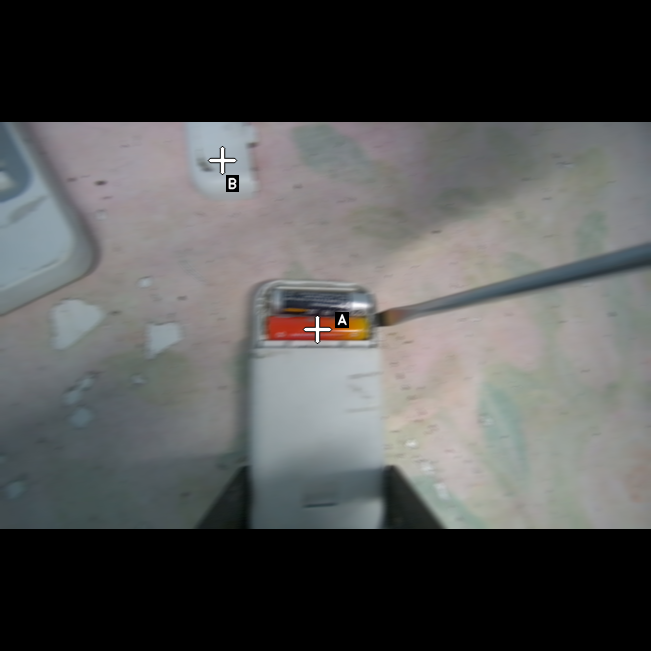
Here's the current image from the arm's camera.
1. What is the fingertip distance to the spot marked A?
56 mm
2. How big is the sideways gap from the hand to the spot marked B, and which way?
left: 39 mm
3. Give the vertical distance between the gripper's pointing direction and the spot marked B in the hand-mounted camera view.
up: 110 mm
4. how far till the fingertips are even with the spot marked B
61 mm
